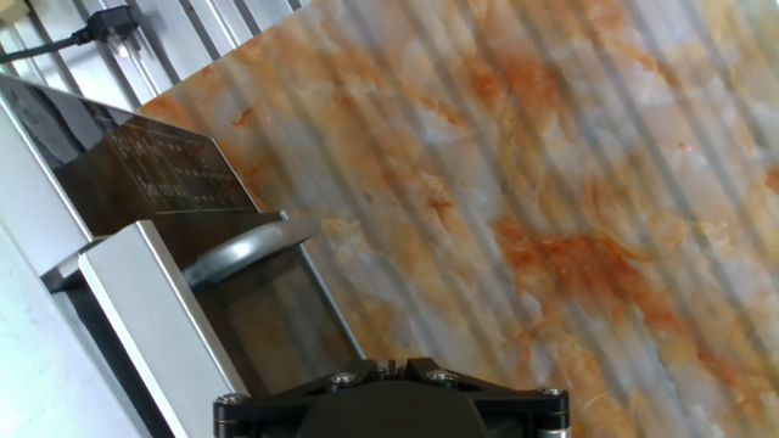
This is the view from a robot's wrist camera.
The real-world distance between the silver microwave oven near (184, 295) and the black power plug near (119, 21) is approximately 32.1 centimetres.
